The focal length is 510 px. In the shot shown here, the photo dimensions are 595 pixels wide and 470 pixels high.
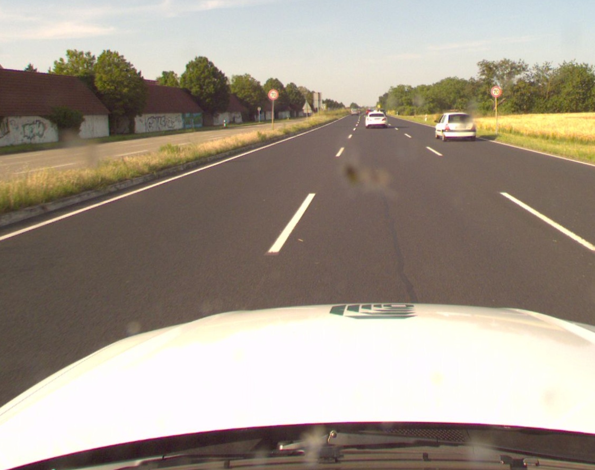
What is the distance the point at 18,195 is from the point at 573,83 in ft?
229

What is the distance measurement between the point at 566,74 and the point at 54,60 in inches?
2516

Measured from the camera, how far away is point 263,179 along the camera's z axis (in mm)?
12166

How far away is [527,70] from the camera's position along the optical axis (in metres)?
66.0

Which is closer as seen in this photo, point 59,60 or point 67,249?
point 67,249

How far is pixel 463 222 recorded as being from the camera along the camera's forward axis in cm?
683

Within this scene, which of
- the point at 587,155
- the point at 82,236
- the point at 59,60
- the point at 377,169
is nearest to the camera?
the point at 82,236

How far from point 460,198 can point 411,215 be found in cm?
174

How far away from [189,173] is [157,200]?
410 cm

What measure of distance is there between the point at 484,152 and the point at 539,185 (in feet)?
27.0

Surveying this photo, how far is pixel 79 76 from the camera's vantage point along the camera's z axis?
56528 millimetres

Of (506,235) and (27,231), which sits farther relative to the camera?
(27,231)

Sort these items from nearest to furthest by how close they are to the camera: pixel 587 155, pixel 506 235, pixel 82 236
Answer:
pixel 506 235 < pixel 82 236 < pixel 587 155

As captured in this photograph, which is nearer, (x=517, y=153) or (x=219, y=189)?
(x=219, y=189)

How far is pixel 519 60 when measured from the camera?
6677 centimetres

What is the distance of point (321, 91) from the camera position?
75.7m

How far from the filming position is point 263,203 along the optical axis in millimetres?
8924

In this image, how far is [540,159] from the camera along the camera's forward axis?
14.6 metres

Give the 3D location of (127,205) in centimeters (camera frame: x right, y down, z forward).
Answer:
(-280, -54, 926)

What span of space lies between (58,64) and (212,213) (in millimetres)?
58892

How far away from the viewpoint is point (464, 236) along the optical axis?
6233 mm

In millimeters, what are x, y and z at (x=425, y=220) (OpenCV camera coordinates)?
(1787, -183, 7051)

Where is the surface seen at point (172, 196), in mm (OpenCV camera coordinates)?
(-2249, -742, 10000)
